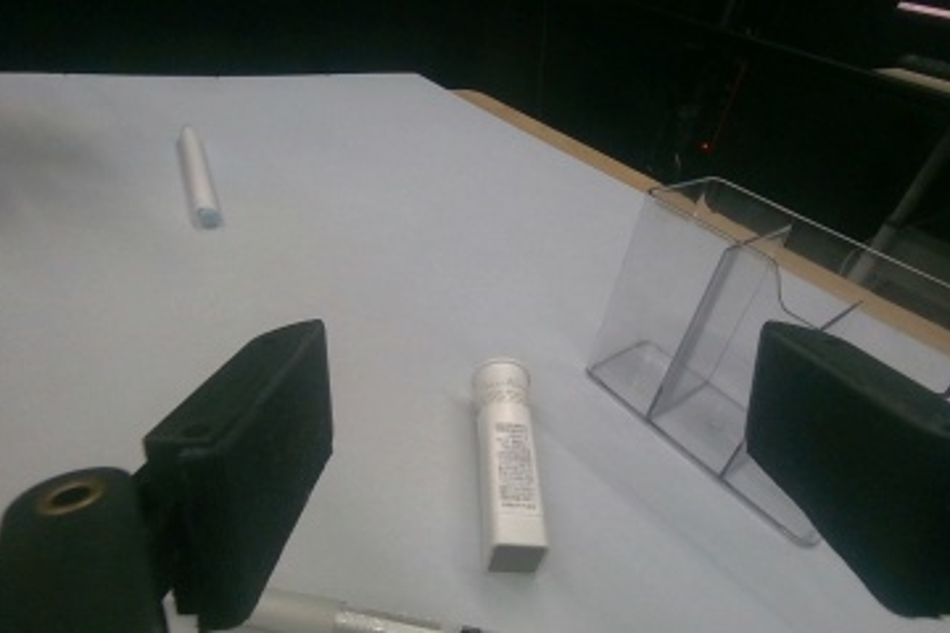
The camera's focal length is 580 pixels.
**Question:** how wide the short white tube @ (x=507, y=465) is?
**Answer:** 21 mm

